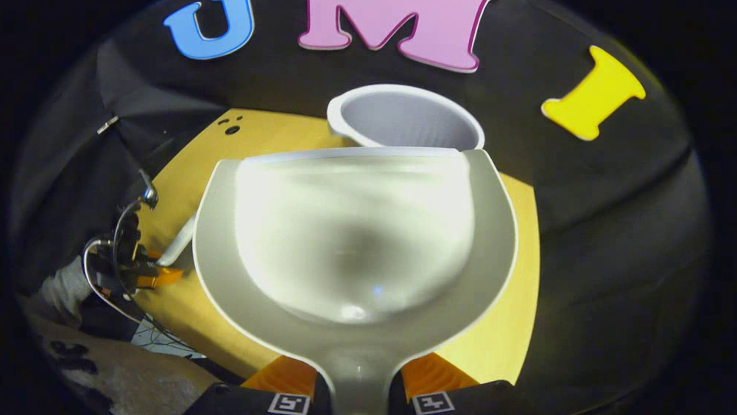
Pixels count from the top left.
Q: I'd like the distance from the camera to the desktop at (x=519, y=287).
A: About 428 mm.
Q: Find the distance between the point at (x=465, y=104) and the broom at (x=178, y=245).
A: Around 673 mm.
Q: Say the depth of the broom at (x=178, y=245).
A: The camera is 349 mm from the broom at (x=178, y=245).
